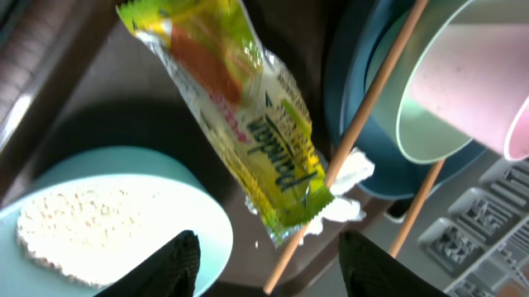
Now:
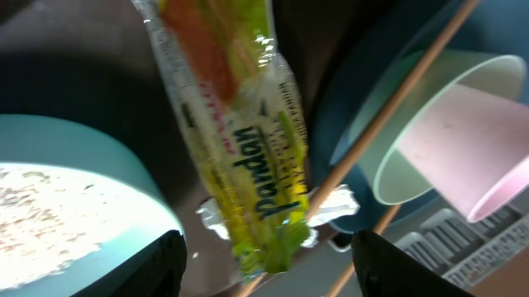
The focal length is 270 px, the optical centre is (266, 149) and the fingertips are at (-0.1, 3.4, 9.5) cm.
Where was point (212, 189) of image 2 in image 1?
[237, 174]
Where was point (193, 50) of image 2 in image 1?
[198, 70]
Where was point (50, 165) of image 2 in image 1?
[116, 174]
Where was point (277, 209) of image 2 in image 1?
[297, 180]
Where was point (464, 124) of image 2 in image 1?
[473, 63]
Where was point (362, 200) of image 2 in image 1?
[398, 163]
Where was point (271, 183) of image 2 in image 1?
[288, 160]
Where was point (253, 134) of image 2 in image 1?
[263, 123]
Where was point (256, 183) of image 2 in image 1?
[273, 162]
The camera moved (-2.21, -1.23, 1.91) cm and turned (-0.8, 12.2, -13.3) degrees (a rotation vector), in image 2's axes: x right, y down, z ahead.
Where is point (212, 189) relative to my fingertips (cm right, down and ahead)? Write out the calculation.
In image 1: (237, 174)
Lens distortion: small
Corrected for the turn = (237, 174) rotated by (0.8, -12.2, 13.3) degrees = (172, 157)
Shift in x = 172 − 212 = -40 px
Pixels from centre = 172 − 266 = -94 px
Depth = (focal length × move right − pixels from centre × move ahead) ÷ shift = (270 × (-2.21) − (-94) × 1.91) ÷ (-40) = (-596.7 − (-179.54)) ÷ (-40) = -417.16 ÷ (-40) = 10.4 cm
Right of the camera = (x − centre x) × depth ÷ focal length = (212 − 266) × 10.4 ÷ 270 = -2.1 cm
Down from the camera = (y − centre y) × depth ÷ focal length = (189 − 149) × 10.4 ÷ 270 = 1.5 cm
Offset = (right, down, depth) − fingertips = (-2.1, 1.5, 10.4) − (-0.1, 3.4, 9.5) = (-2.0, -1.9, 0.9) cm
Is that point where the fingertips would close? no
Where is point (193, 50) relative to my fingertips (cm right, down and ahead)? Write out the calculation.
In image 1: (198, 70)
Lens distortion: small
Corrected for the turn = (198, 70) rotated by (0.8, -12.2, 13.3) degrees = (155, 38)
Shift in x = 155 − 193 = -38 px
Pixels from centre = 155 − 266 = -111 px
Depth = (focal length × move right − pixels from centre × move ahead) ÷ shift = (270 × (-2.21) − (-111) × 1.91) ÷ (-38) = (-596.7 − (-212.01)) ÷ (-38) = -384.69 ÷ (-38) = 10.1 cm
Right of the camera = (x − centre x) × depth ÷ focal length = (193 − 266) × 10.1 ÷ 270 = -2.7 cm
Down from the camera = (y − centre y) × depth ÷ focal length = (50 − 149) × 10.1 ÷ 270 = -3.7 cm
Offset = (right, down, depth) − fingertips = (-2.7, -3.7, 10.1) − (-0.1, 3.4, 9.5) = (-2.6, -7.1, 0.6) cm
Is that point where the fingertips would close? no
